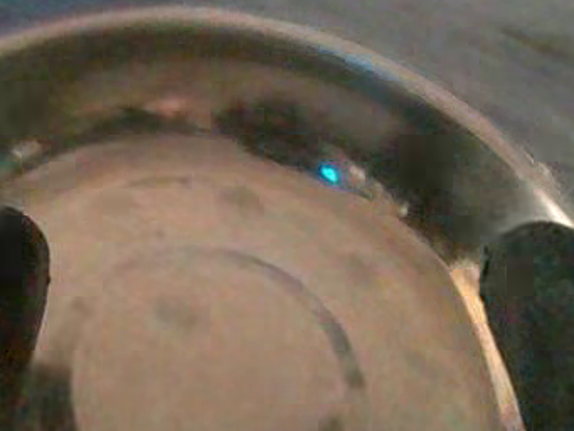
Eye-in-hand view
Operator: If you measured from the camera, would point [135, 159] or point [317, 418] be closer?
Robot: Pretty sure it's point [317, 418].
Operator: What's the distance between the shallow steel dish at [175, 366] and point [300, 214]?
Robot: Looks like 49 mm.
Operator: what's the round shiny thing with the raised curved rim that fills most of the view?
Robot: a shallow metal dish or pan
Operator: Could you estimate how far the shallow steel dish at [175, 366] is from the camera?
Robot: Looks like 123 mm.
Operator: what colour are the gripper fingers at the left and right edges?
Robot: The gripper fingers are black or very dark.
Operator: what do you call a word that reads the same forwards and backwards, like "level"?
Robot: A word that reads the same both ways is called a palindrome.
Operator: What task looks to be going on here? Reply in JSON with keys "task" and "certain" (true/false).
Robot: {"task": "gripper positioned over a round metal dish, maybe to pick it up or to place or grab something in it", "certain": false}
